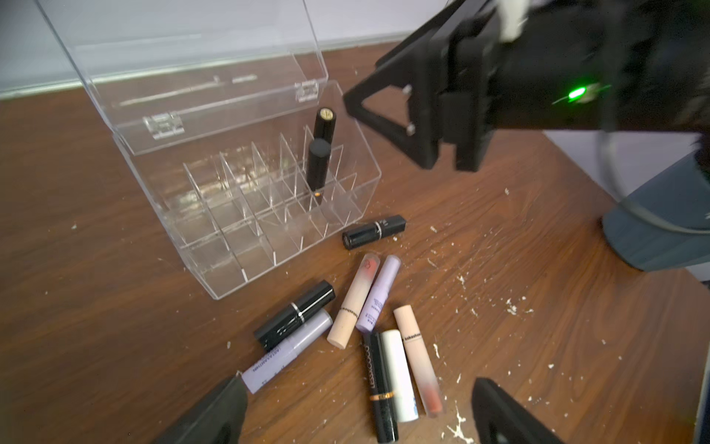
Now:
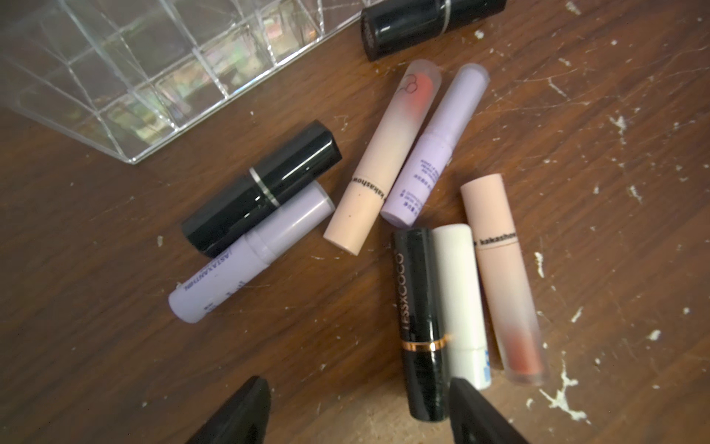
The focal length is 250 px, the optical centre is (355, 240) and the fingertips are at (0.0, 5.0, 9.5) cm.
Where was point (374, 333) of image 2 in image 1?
[354, 396]
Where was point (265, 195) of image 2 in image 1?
[299, 316]
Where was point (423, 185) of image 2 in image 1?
[375, 310]
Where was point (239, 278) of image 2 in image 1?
[282, 363]
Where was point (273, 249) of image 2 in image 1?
[301, 346]
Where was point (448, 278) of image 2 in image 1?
[391, 358]
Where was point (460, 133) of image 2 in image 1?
[390, 285]
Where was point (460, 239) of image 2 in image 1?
[395, 337]
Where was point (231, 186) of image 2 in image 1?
[282, 311]
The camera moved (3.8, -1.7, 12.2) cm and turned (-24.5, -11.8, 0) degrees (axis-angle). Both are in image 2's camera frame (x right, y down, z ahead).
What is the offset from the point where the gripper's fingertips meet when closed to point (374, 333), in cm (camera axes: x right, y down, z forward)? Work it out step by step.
In image 1: (354, 396)
Lens distortion: small, but non-square pixels can throw off triangulation
Depth by eye ≈ 12.7 cm
Right of the camera ≈ 1.0 cm
Down from the camera ≈ 4.4 cm
From the fingertips = (right, down, depth) − fingertips = (1.0, 4.4, 12.7) − (0.0, 5.0, 9.5) = (1.0, -0.6, 3.2) cm
If I closed now, would that point be between the fingertips? no
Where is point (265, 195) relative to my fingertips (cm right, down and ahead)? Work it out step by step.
In image 1: (299, 316)
Lens distortion: small
Corrected for the turn = (299, 316) rotated by (24.5, 11.8, 0) degrees = (353, 206)
Parallax in x = 353 − 265 = 88 px
Pixels from centre = 353 − 355 = -2 px
Depth = (focal length × move right − pixels from centre × move ahead) ÷ parallax = (250 × 3.8 − (-2) × 12.2) ÷ 88 = (950 − (-24.4)) ÷ 88 = 974.4 ÷ 88 = 11.1 cm
Right of the camera = (x − centre x) × depth ÷ focal length = (265 − 355) × 11.1 ÷ 250 = -4.0 cm
Down from the camera = (y − centre y) × depth ÷ focal length = (195 − 240) × 11.1 ÷ 250 = -2.0 cm
From the fingertips = (right, down, depth) − fingertips = (-4.0, -2.0, 11.1) − (0.0, 5.0, 9.5) = (-4.0, -7.0, 1.6) cm
If I closed now, would that point be between the fingertips? no
